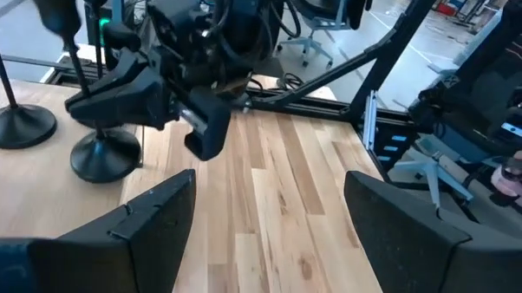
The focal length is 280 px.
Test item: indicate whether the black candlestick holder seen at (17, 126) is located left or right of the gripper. left
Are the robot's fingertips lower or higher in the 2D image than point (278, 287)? higher
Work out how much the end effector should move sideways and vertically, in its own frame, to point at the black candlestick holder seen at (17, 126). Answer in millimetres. 257 left; 34 down
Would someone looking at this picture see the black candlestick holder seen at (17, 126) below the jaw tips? no
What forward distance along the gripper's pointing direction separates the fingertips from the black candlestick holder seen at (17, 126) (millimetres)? 189
